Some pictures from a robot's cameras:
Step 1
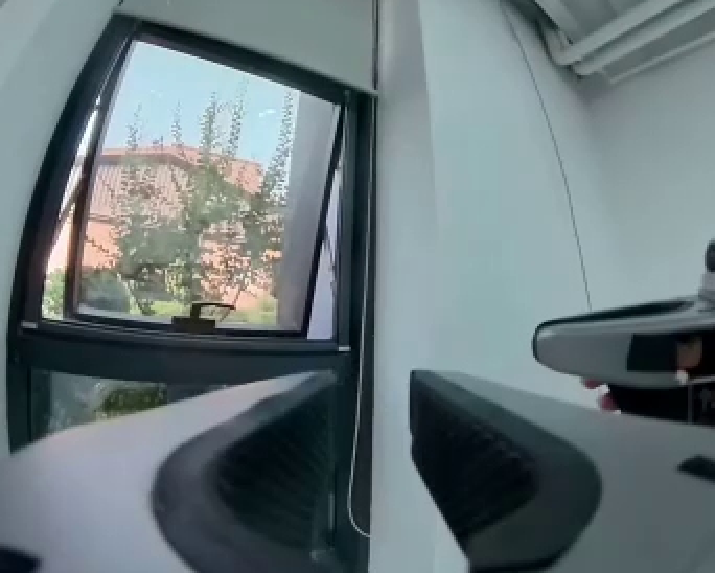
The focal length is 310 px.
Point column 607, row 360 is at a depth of 134 mm.
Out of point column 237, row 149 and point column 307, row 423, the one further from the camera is point column 237, row 149.
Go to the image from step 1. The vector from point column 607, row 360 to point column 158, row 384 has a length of 705 mm.
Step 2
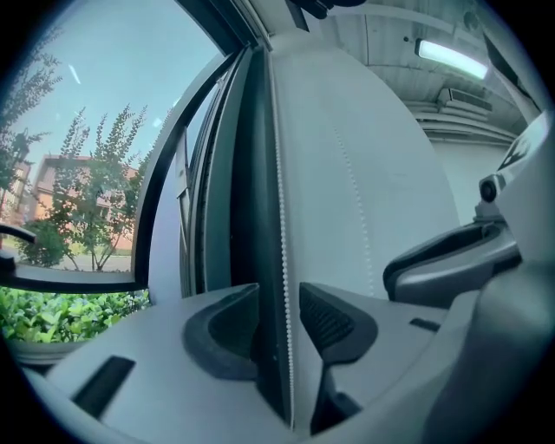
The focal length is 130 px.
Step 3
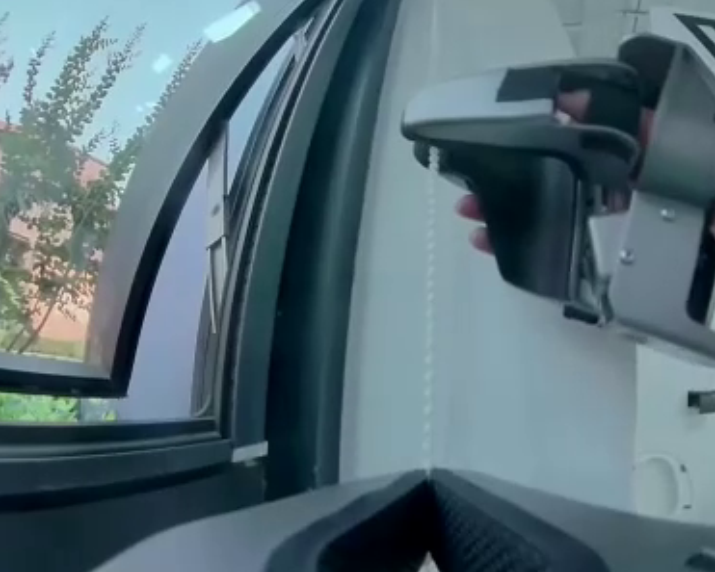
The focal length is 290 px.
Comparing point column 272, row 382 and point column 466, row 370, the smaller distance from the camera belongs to point column 466, row 370.
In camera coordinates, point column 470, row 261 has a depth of 220 mm.
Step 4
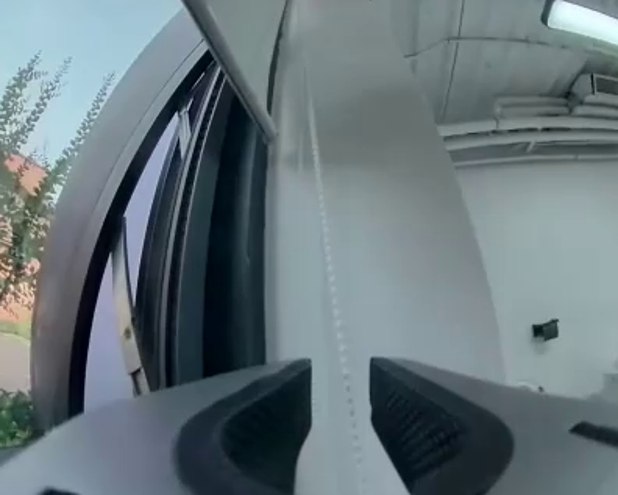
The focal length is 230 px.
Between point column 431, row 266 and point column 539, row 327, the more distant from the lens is point column 539, row 327.
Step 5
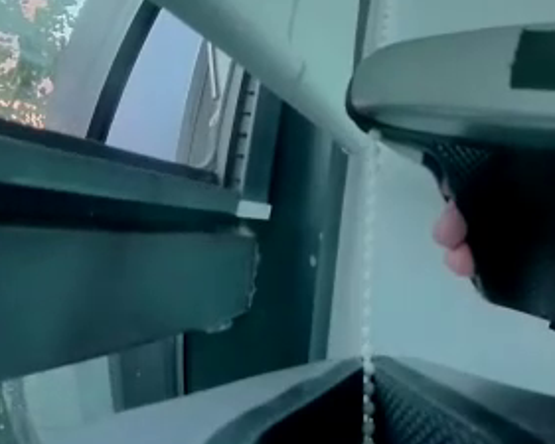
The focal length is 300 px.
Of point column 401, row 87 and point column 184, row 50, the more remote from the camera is point column 184, row 50.
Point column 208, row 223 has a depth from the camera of 185 mm.
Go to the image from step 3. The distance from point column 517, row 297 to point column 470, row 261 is 48 mm.
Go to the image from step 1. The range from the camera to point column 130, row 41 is 548 mm.
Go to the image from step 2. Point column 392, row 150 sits 123 mm from the camera.
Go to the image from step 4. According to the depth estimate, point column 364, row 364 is 199 mm from the camera.
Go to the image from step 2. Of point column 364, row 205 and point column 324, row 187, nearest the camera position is point column 364, row 205.
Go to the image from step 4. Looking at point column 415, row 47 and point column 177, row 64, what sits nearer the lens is point column 177, row 64.
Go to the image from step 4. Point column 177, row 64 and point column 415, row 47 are 1608 mm apart.
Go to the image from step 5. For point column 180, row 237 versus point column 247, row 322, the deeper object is point column 247, row 322.
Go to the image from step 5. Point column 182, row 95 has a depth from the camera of 292 mm.
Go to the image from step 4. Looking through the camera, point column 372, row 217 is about 240 mm away.
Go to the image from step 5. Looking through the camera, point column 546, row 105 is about 45 mm away.
